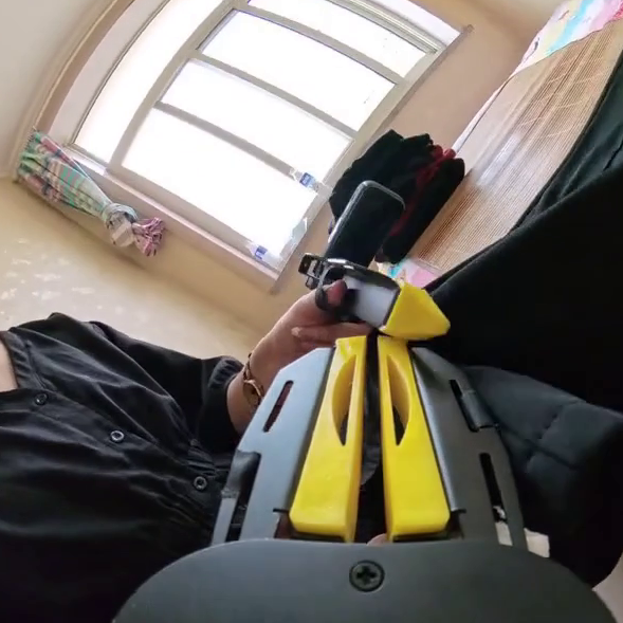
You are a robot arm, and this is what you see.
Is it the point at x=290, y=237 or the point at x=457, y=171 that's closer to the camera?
The point at x=457, y=171.

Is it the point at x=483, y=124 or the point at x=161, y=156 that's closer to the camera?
The point at x=483, y=124.

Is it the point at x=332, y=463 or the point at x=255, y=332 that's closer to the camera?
The point at x=332, y=463.

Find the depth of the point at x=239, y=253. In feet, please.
5.5 feet.

